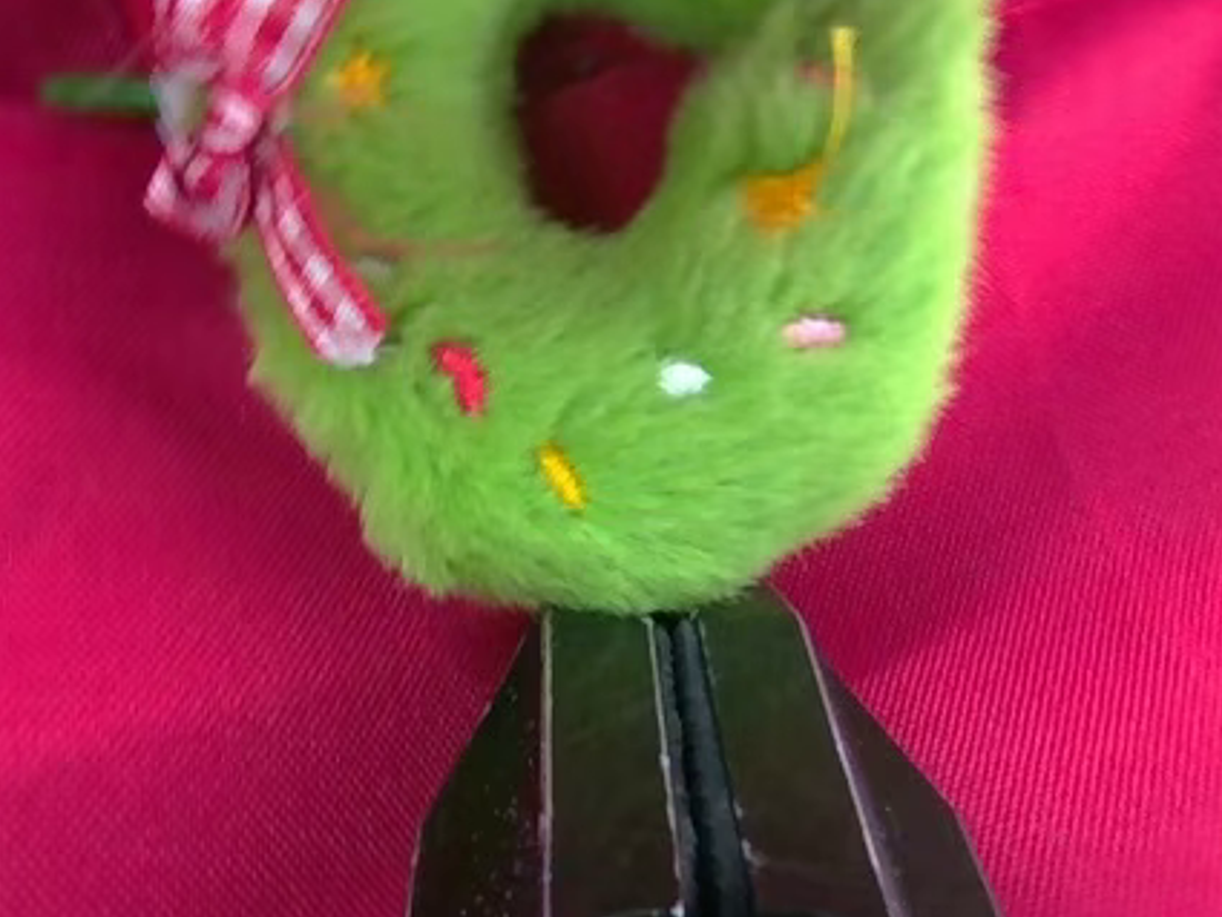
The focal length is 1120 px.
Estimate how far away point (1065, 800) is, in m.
0.089
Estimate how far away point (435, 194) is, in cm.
8.1
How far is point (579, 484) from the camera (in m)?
0.074
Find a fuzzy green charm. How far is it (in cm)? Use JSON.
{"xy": [622, 418], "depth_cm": 7.4}
